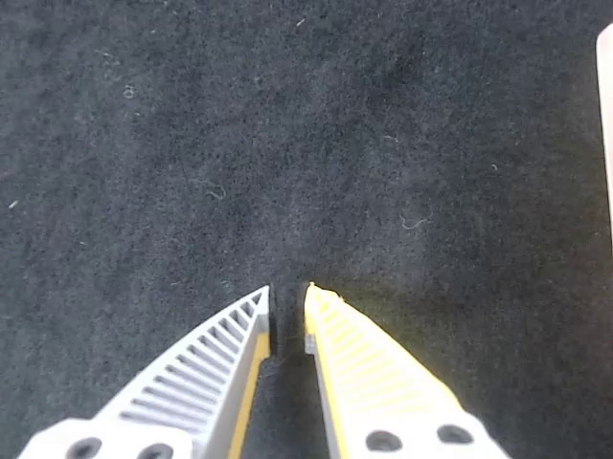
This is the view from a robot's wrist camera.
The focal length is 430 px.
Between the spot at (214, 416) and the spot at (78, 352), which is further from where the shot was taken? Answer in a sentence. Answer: Of the spot at (78, 352) and the spot at (214, 416), the one farther from the camera is the spot at (78, 352).
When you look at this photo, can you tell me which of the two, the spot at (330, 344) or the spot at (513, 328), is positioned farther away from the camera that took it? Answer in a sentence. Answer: Depth comparison of the spot at (330, 344) and the spot at (513, 328): the farther is the spot at (513, 328).
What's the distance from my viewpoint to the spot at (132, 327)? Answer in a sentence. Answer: The range from the camera to the spot at (132, 327) is 14.1 cm.
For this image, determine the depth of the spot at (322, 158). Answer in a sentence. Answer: From the viewpoint of this photo, the spot at (322, 158) is 14.6 cm away.
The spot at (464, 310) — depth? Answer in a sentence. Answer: From the viewpoint of this photo, the spot at (464, 310) is 13.7 cm away.
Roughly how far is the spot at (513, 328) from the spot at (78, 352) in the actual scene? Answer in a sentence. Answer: A string stretched from the spot at (513, 328) to the spot at (78, 352) would measure 13.8 cm.
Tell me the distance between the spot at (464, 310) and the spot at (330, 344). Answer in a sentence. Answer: A string stretched from the spot at (464, 310) to the spot at (330, 344) would measure 5.6 cm.
